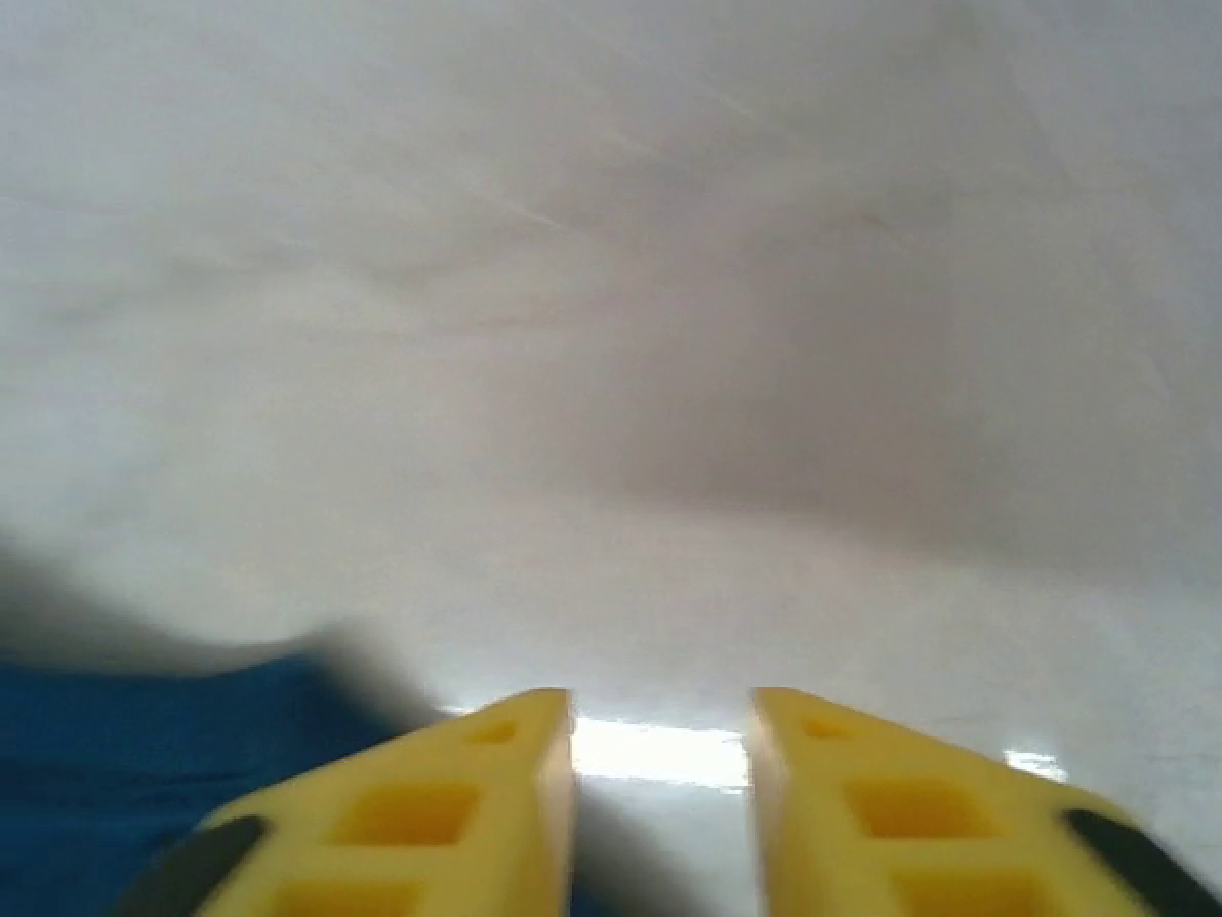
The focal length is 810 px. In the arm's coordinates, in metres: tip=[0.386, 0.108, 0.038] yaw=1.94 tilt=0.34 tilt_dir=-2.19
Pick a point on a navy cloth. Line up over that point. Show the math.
Navy cloth: pixel (115, 764)
Spot straight below the gripper: (697, 623)
Error right in the image ≈ -0.110 m
Error up in the image ≈ -0.037 m
Image right, in the arm's axes = (cos(yaw), sin(yaw)) = (cos(1.94), sin(1.94)) = (-0.361, 0.933)
Image up, in the arm's axes = (-sin(yaw), cos(yaw)) = (-0.933, -0.361)
Move = error right × image right + error up × image up = -0.110 × (-0.361, 0.933) + (-0.037) × (-0.933, -0.361) = (0.074, -0.089) m
Goal = tip + move = (0.386, 0.108) + (0.074, -0.089) = (0.460, 0.019) m
Distance to move = √(0.074² + (-0.089)²) = 0.116 m
Lined up before the move (within 0.02 m)? 0.116 ≥ 0.02, so no
